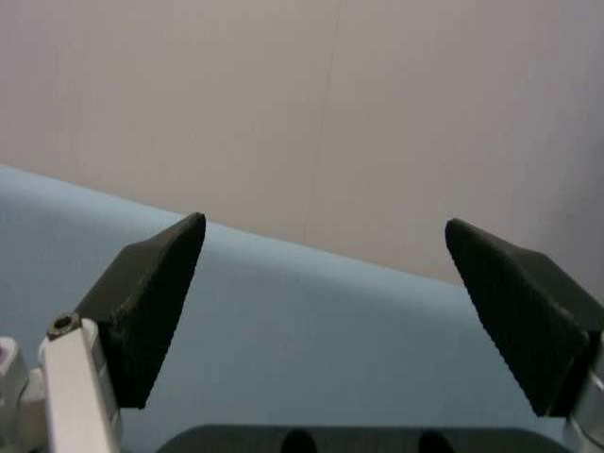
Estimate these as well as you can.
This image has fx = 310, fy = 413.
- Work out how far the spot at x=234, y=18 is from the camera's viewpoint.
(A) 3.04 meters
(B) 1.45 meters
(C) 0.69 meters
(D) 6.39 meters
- C
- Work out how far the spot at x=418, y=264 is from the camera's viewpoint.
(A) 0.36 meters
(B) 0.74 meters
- B
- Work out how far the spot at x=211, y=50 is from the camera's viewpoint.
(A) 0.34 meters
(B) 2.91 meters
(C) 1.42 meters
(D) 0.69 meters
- D
